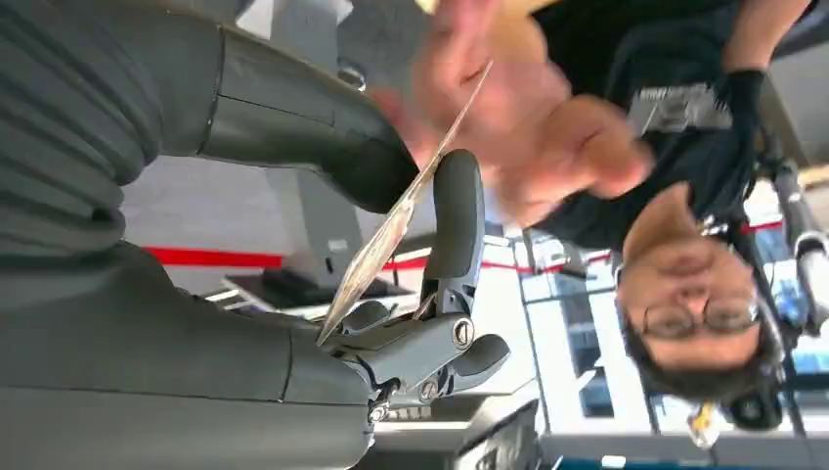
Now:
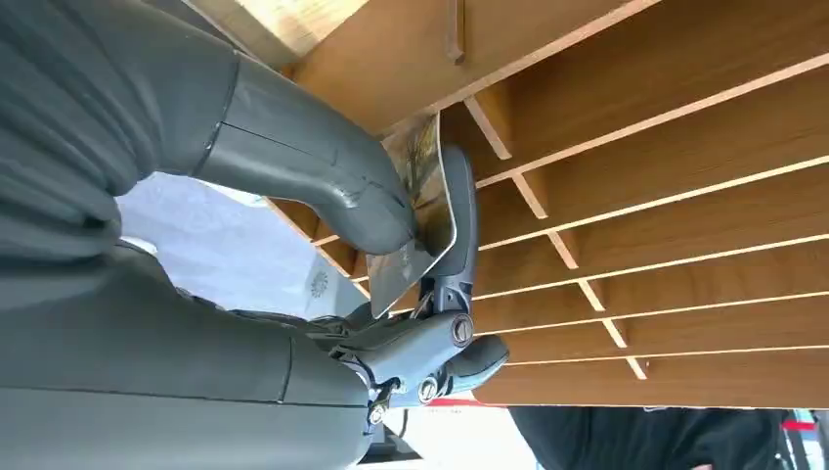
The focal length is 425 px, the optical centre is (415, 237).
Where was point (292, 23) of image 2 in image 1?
out of view
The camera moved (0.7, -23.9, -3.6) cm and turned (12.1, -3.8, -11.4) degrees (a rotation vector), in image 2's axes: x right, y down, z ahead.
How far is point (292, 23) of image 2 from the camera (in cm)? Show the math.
Same point in image 1: out of view, so can't triangulate
Estimated depth ≈ 18.4 cm
